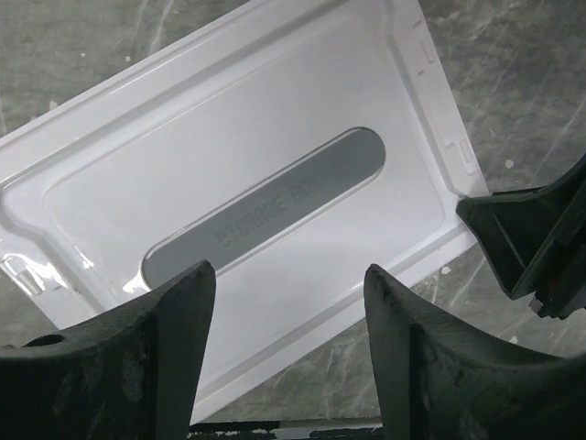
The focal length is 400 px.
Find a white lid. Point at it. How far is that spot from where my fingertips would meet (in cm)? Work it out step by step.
Where the fingertips would meet: pixel (288, 269), depth ≈ 14.9 cm
White lid: pixel (290, 109), depth ≈ 25.0 cm
Forward = object depth - fingertip depth = 25.0 - 14.9 = 10.1 cm
Right of the fingertips ≈ -0.3 cm
Down from the fingertips ≈ -8.9 cm
Total distance = √(forward² + right² + down²) = √(10.1² + (-0.3)² + (-8.9)²) = 13.5 cm
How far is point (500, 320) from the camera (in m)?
0.34
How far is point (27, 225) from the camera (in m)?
0.23
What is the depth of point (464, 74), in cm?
27.4
